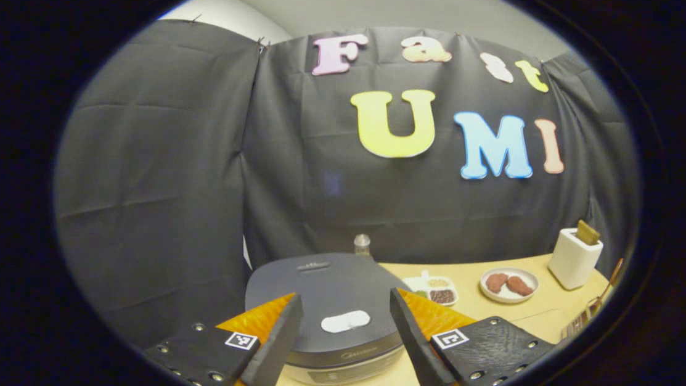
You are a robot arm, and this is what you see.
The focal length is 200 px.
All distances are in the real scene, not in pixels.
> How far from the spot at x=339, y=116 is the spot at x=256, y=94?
0.520 m.
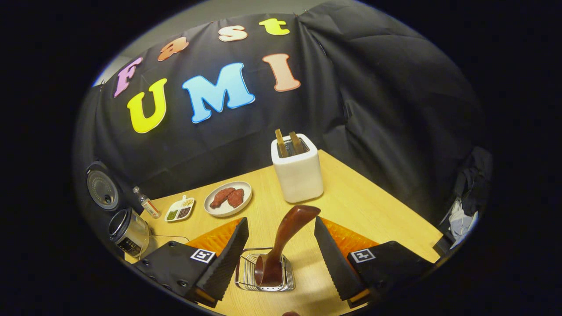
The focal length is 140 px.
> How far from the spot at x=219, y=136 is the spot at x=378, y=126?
0.926 m.
